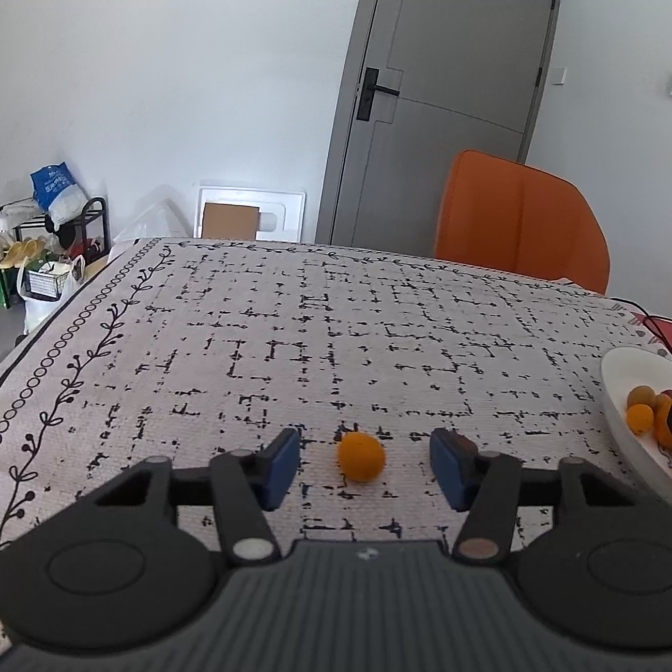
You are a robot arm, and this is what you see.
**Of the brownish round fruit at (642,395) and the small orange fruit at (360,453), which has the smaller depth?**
The small orange fruit.

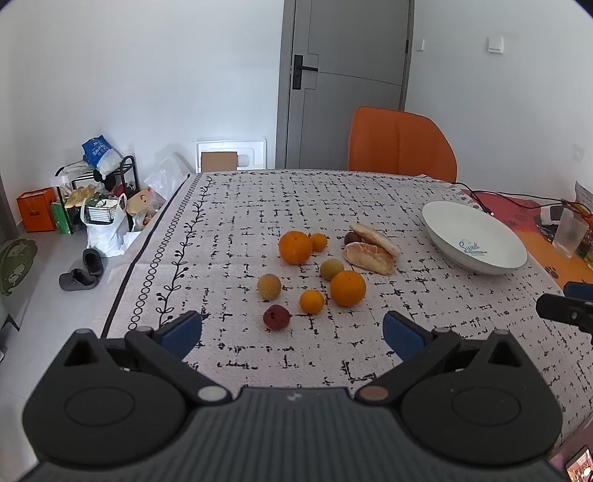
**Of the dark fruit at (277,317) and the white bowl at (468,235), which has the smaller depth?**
The dark fruit.

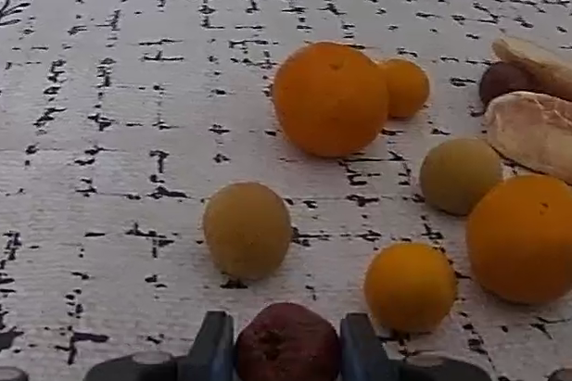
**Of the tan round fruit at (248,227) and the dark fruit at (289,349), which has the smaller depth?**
The dark fruit.

